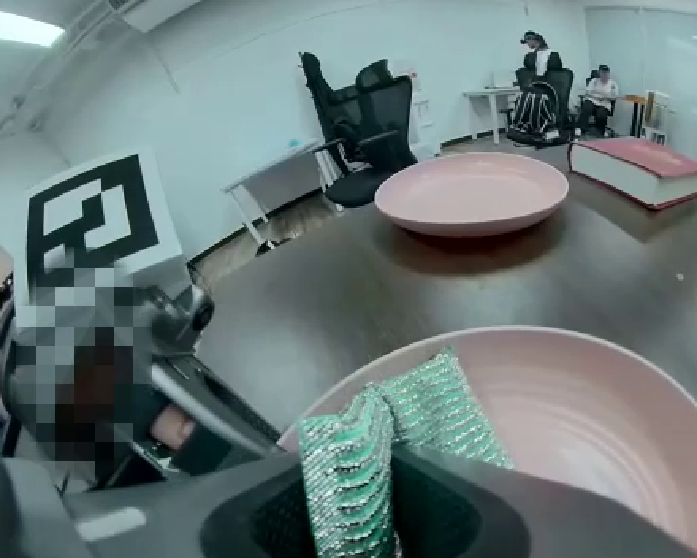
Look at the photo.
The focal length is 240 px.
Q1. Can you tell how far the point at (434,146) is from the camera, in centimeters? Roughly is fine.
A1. The depth is 299 cm.

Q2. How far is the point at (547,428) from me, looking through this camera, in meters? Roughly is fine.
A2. Around 0.08 m.

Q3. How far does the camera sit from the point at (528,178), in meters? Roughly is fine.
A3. That's 0.29 m.

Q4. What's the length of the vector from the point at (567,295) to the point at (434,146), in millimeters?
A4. approx 3485 mm

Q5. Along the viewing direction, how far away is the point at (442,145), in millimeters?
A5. The depth is 3176 mm.

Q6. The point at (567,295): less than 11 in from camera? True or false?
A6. true

